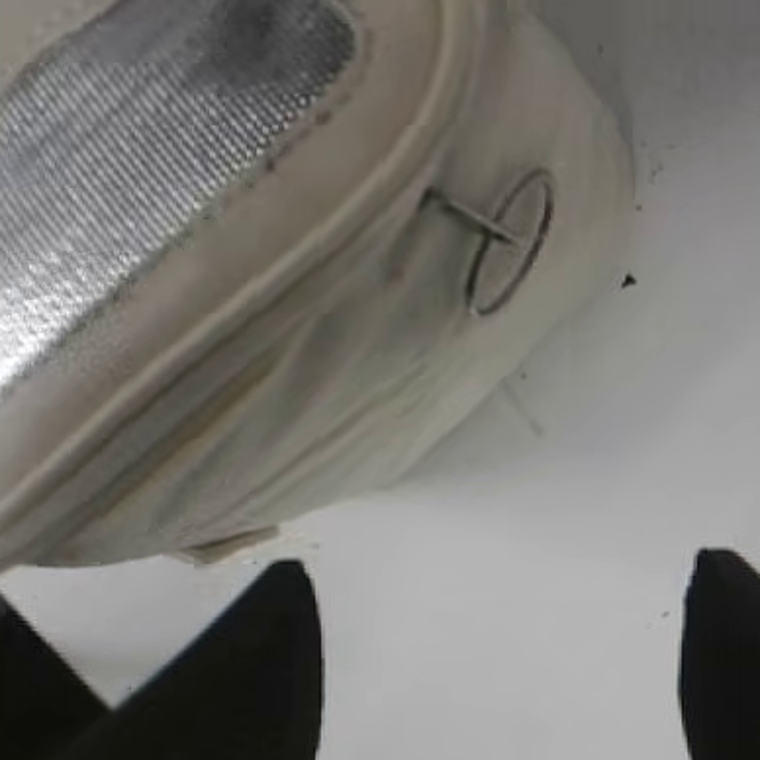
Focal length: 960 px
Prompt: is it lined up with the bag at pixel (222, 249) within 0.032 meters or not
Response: No.

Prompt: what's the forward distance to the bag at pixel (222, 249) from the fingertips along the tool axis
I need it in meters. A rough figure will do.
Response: 0.03

